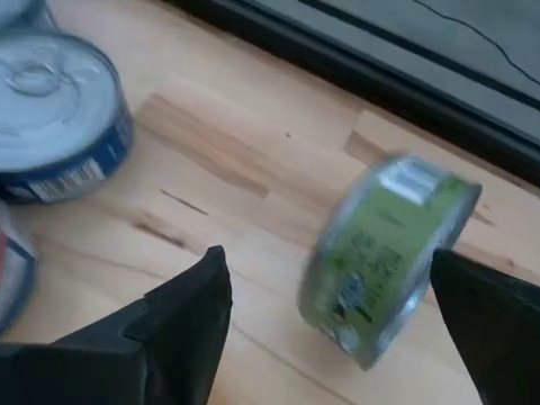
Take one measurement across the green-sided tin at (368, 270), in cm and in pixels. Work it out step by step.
Actual size ≈ 7.0 cm
Endpoints: (330, 336), (431, 165)
Apparent size = sqrt((431 - 330)^2 + (336 - 165)^2) = 199 px
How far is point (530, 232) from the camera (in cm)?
22.7
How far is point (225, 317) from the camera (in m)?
0.096
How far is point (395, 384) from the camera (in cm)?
17.3
